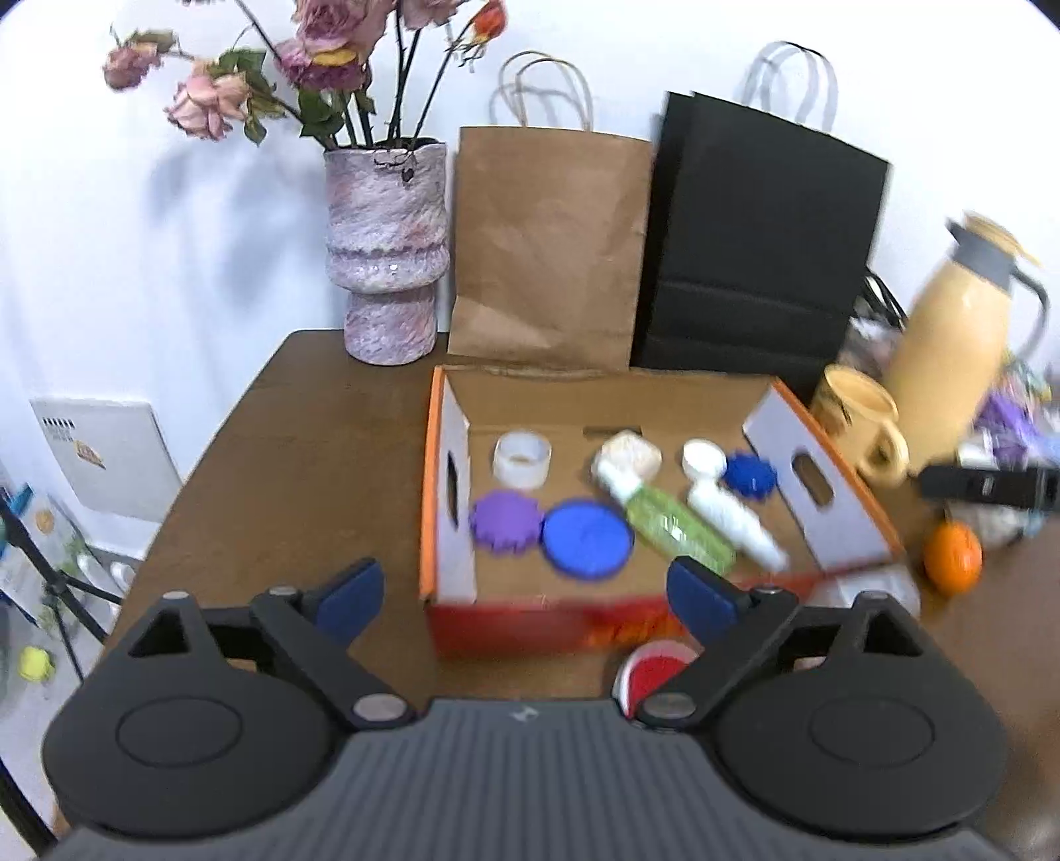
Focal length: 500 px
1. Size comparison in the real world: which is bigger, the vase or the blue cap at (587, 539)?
vase
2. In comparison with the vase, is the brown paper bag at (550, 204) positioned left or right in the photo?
right
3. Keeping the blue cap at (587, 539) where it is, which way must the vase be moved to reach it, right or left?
right
